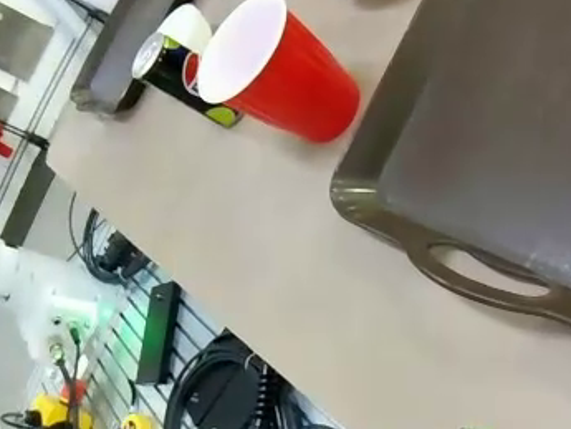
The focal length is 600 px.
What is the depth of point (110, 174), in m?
0.811
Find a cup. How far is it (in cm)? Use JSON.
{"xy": [265, 65], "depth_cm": 39.9}
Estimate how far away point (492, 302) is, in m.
0.300
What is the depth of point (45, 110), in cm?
381.3
